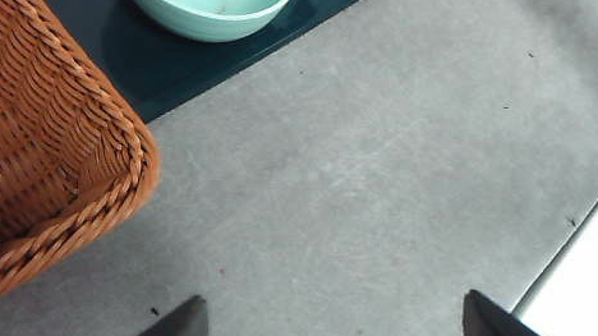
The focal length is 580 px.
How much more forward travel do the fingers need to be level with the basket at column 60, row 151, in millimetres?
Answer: 201
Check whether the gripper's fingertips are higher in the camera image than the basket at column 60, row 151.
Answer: no
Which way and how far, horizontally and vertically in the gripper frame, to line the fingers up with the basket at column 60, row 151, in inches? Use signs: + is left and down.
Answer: 6.1, 1.3
